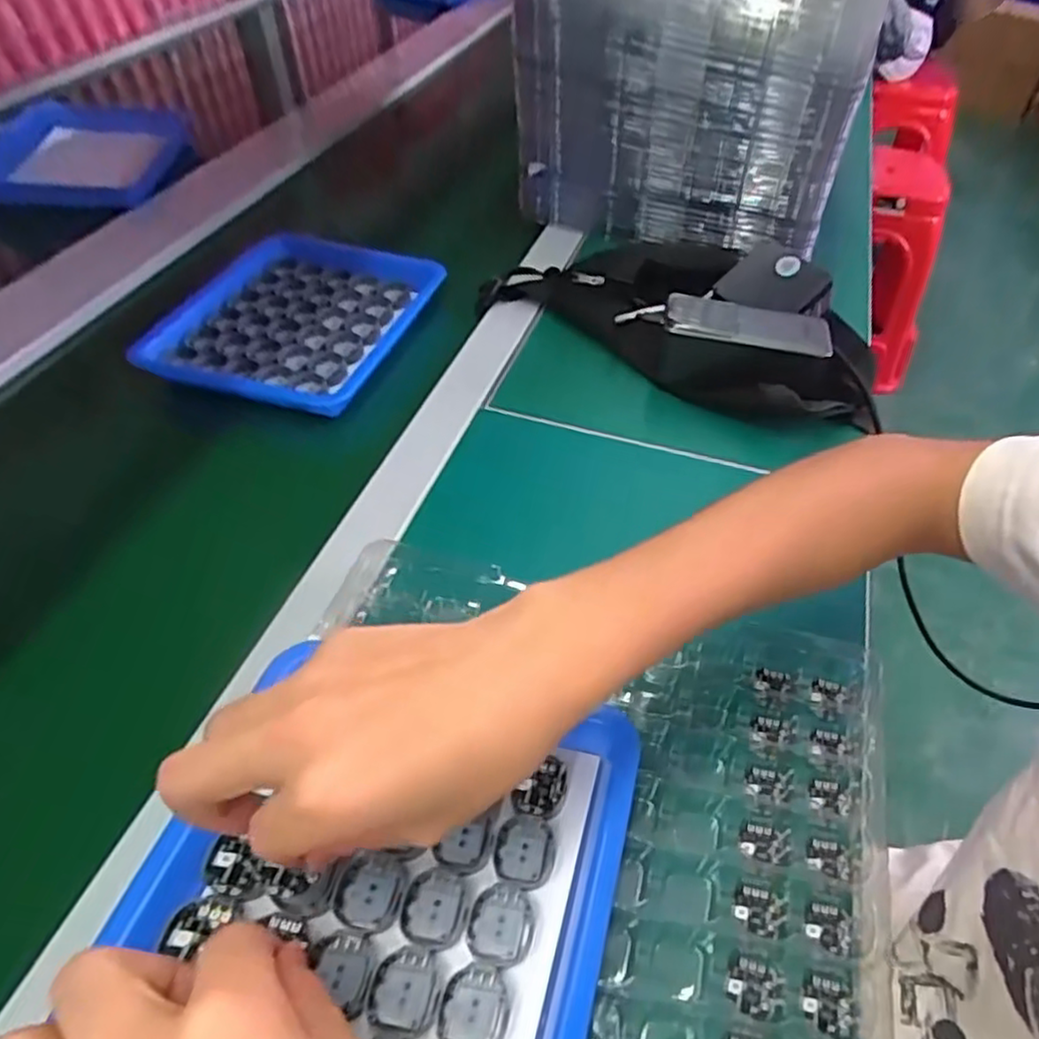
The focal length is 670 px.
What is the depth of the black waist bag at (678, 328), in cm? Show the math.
Edges: (479, 305), (867, 343)
Actual size ≈ 32.6 cm
Apparent size = sqrt((867 - 479)^2 + (343 - 305)^2) = 390 px
Depth = focal length * actual size / apparent size = 670 * 32.6 / 390 = 56.0 cm
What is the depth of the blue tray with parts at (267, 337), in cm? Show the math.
Edges: (128, 359), (444, 269)
Actual size ≈ 26.9 cm
Apparent size = sqrt((444 - 128)^2 + (359 - 269)^2) = 329 px
Depth = focal length * actual size / apparent size = 670 * 26.9 / 329 = 54.8 cm
